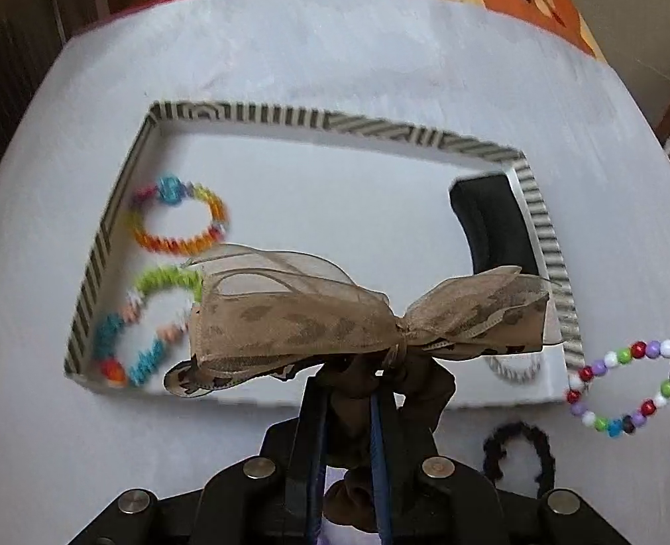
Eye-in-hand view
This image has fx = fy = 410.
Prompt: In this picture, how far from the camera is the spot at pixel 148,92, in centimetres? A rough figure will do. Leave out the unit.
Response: 34

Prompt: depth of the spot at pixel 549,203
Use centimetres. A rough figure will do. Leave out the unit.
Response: 36

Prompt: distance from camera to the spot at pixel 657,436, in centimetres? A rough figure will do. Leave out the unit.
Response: 26

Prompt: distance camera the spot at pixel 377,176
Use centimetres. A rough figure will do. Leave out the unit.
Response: 33

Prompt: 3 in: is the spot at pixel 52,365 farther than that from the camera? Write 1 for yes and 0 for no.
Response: 1

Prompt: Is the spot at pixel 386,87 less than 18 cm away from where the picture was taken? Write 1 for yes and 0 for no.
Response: 0

